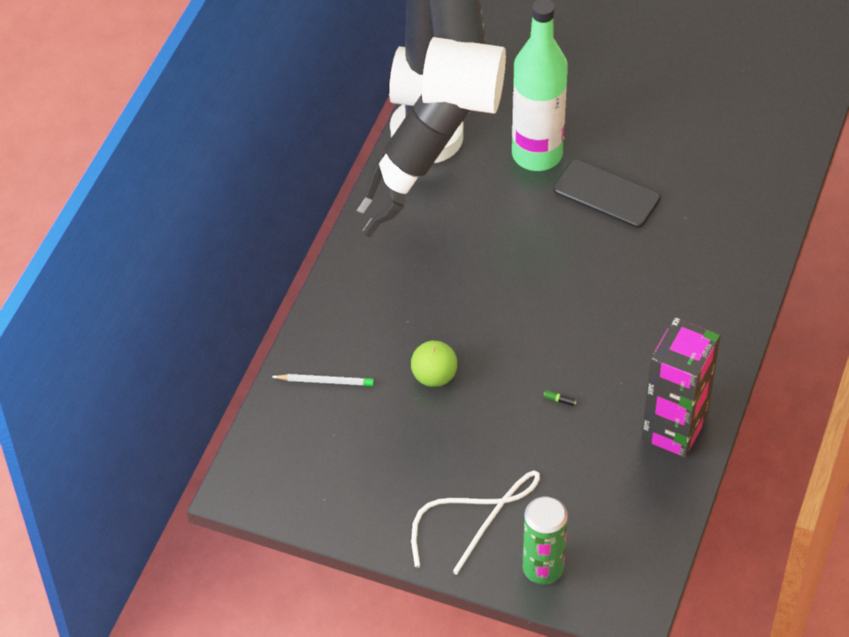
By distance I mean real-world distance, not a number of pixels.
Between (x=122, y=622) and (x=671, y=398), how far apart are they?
111.0cm

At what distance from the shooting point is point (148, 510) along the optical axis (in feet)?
11.37

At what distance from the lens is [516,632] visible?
11.300ft

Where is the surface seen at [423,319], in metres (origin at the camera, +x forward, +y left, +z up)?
(3.039, 0.002, -0.002)

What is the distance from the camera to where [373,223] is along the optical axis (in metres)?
2.77

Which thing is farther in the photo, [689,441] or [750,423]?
[750,423]

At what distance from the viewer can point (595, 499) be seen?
2854 millimetres

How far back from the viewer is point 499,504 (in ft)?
9.33

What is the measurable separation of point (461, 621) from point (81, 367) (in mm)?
809

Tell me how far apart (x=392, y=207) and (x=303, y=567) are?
0.97 meters

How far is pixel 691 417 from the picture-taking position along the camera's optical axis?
2.82 m

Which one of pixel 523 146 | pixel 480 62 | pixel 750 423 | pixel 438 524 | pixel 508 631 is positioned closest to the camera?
pixel 480 62

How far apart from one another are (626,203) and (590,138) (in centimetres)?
14.4

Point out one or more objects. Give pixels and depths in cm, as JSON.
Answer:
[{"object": "pencil", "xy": [326, 379], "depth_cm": 296.7}]

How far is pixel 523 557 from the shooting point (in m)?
2.76

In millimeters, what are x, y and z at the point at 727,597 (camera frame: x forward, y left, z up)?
(3477, -488, -450)

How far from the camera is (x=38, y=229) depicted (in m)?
3.96
